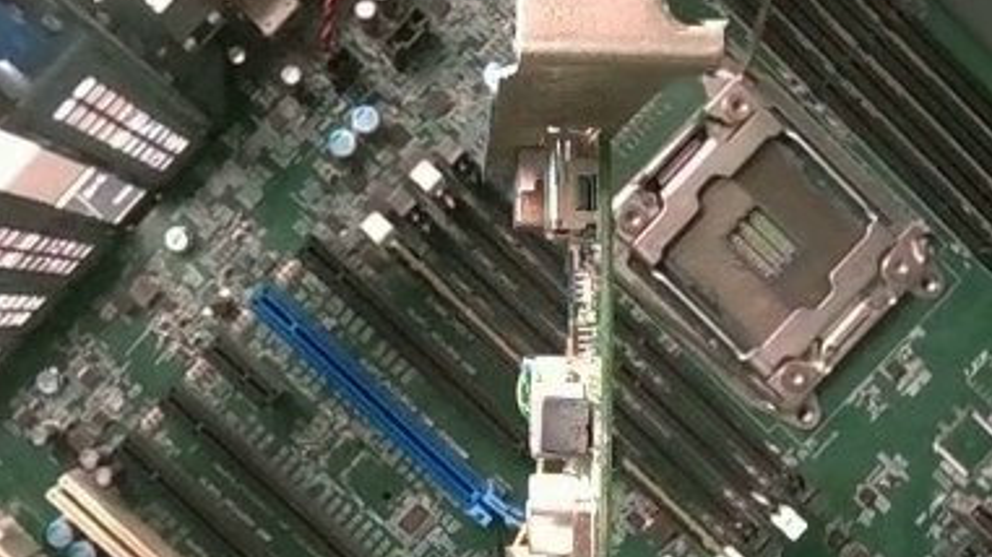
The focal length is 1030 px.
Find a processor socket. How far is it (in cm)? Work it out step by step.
Position in the image: (764, 243)
Opposite edges: (661, 152), (867, 331)
Size in the image = sqrt((867 - 661)**2 + (331 - 152)**2) = 273 px
Real size ~ 8.3 cm
Depth = focal length * real size / size in the image = 1030 * 8.3 / 273 = 31.3 cm
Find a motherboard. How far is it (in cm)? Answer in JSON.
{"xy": [891, 373], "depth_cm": 31.7}
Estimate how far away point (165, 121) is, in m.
0.268
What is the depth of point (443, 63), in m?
0.307
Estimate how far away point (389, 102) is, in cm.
30.7
